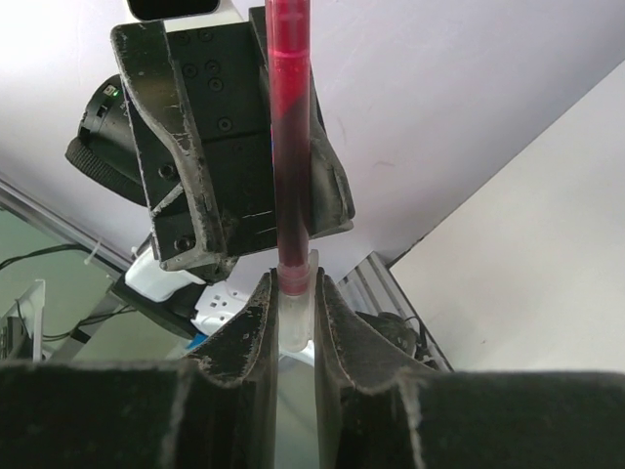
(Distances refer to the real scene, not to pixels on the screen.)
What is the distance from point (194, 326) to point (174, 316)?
29 mm

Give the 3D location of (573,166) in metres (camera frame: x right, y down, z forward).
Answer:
(0.353, -0.092, 0.572)

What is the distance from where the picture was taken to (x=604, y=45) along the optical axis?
670mm

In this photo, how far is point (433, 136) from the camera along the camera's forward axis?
0.695m

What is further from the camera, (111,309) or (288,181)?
(111,309)

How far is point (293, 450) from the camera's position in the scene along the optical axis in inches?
24.43

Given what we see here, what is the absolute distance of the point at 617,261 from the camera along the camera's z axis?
1.485 ft

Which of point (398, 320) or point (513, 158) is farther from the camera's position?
point (513, 158)

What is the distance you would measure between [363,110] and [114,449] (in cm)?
66.9

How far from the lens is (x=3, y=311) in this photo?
0.722 metres

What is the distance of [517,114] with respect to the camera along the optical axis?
70.0cm

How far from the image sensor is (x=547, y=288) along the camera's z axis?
0.491 meters

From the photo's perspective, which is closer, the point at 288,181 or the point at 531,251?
the point at 288,181

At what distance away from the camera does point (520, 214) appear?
58.8 centimetres

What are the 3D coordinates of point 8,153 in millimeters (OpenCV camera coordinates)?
(-440, -117, 593)

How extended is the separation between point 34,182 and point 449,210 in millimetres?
681

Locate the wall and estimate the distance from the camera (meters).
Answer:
[13,39], 0.529 meters

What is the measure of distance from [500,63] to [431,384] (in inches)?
29.13
